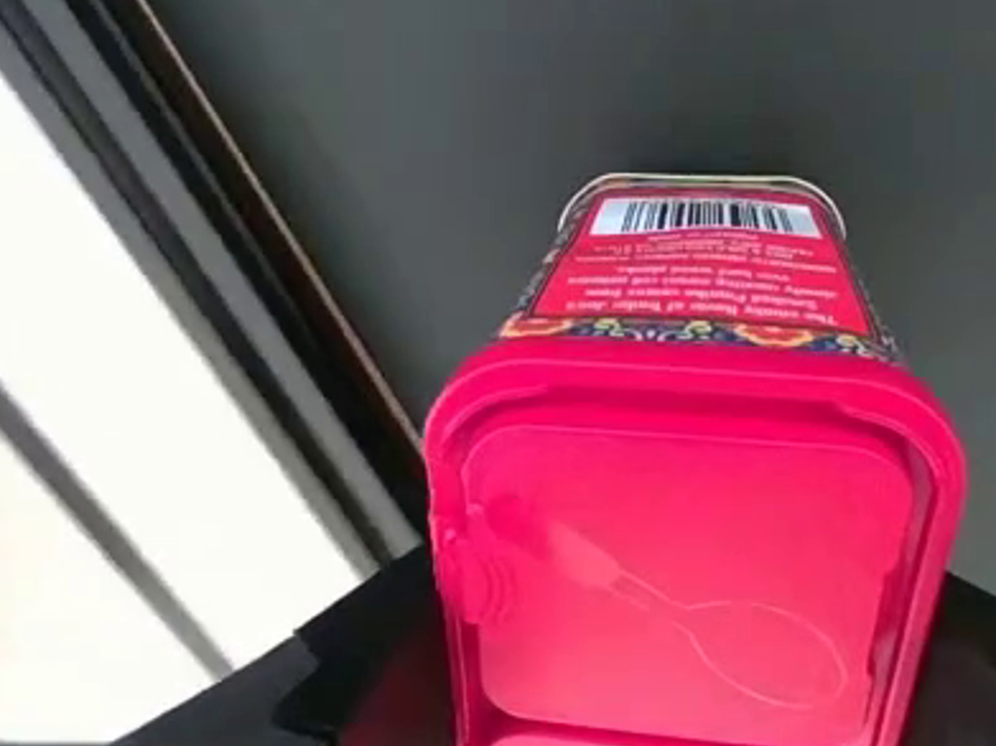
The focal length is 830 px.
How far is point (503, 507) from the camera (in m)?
0.073
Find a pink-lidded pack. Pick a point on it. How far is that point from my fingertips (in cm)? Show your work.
Where the fingertips would meet: pixel (671, 560), depth ≈ 11.0 cm
Pink-lidded pack: pixel (694, 454), depth ≈ 6.9 cm
Forward = object depth − fingertip depth = 6.9 − 11.0 = -4.1 cm
Right of the fingertips ≈ -0.2 cm
Down from the fingertips ≈ -1.6 cm
Distance = √(forward² + right² + down²) = √((-4.1)² + (-0.2)² + (-1.6)²) = 4.4 cm
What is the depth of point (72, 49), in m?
0.136
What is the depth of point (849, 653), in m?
0.075
